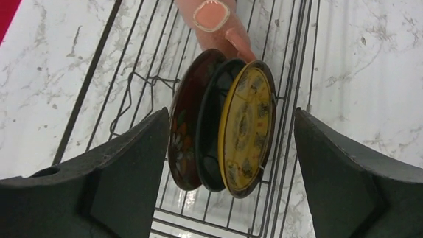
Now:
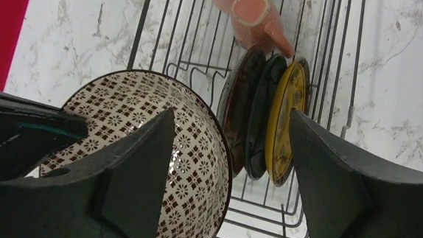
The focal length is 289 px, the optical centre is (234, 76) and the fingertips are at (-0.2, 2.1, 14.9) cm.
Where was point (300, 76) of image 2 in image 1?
[264, 85]
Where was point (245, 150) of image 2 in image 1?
[196, 158]
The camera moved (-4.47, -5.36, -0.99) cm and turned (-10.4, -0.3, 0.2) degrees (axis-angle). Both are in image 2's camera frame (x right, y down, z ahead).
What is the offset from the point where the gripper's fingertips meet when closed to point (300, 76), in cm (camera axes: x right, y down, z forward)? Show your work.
Match in image 1: (264, 85)
Lens distortion: small
Corrected for the turn = (264, 85) rotated by (10.4, 0.3, -0.2) degrees = (266, 32)
Parallax in y = 32 - 76 = -44 px
Pixels from centre = 32 - 76 = -44 px
Depth = (focal length × move down - pixels from centre × move ahead) / parallax = (289 × (-5.36) - (-44) × (-0.99)) / (-44) = (-1549.04 - 43.56) / (-44) = -1592.6 / (-44) = 36.2 cm
Right of the camera = (x - centre x) × depth / focal length = (300 - 234) × 36.2 / 289 = 8.3 cm
Down from the camera = (y - centre y) × depth / focal length = (76 - 76) × 36.2 / 289 = 0.0 cm
Offset = (right, down, depth) - fingertips = (8.3, 0.0, 36.2) - (-0.2, 2.1, 14.9) = (8.5, -2.1, 21.3) cm
Is that point where the fingertips would close? no
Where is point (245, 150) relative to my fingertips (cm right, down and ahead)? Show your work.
Match in image 1: (196, 158)
Lens distortion: small
Corrected for the turn = (196, 158) rotated by (10.4, 0.3, -0.2) degrees = (199, 104)
Parallax in x = 199 - 245 = -46 px
Pixels from centre = 199 - 234 = -35 px
Depth = (focal length × move right - pixels from centre × move ahead) / parallax = (289 × (-4.47) - (-35) × (-0.99)) / (-46) = (-1291.83 - 34.65) / (-46) = -1326.48 / (-46) = 28.8 cm
Right of the camera = (x - centre x) × depth / focal length = (245 - 234) × 28.8 / 289 = 1.1 cm
Down from the camera = (y - centre y) × depth / focal length = (150 - 76) × 28.8 / 289 = 7.4 cm
Offset = (right, down, depth) - fingertips = (1.1, 7.4, 28.8) - (-0.2, 2.1, 14.9) = (1.3, 5.3, 13.9) cm
Is that point where the fingertips would close? no
